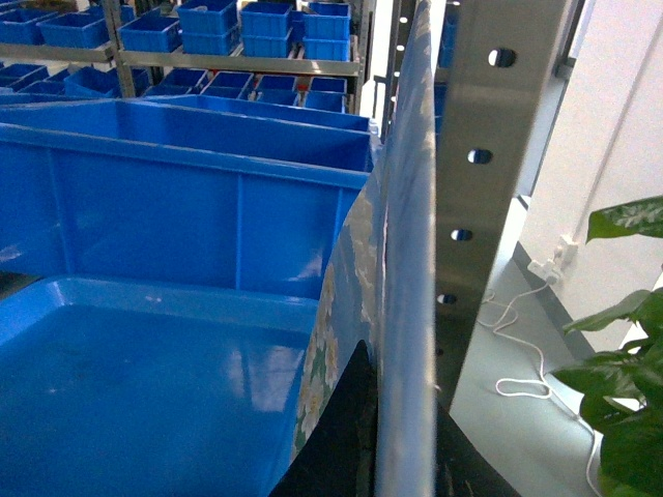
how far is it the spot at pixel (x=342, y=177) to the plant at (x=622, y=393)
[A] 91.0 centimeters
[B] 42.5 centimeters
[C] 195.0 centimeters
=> [A] 91.0 centimeters
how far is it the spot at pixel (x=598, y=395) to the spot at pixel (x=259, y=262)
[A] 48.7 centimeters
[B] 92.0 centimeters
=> [B] 92.0 centimeters
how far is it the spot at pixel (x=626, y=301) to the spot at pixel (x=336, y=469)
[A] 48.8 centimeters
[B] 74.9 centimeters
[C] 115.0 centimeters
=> [C] 115.0 centimeters
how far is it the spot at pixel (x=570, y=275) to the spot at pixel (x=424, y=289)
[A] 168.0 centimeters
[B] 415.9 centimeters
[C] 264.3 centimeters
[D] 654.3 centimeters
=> [A] 168.0 centimeters
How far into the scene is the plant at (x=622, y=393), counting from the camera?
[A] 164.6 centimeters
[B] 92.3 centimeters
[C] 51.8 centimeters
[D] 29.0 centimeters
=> [B] 92.3 centimeters
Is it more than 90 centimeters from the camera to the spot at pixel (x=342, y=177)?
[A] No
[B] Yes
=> [A] No
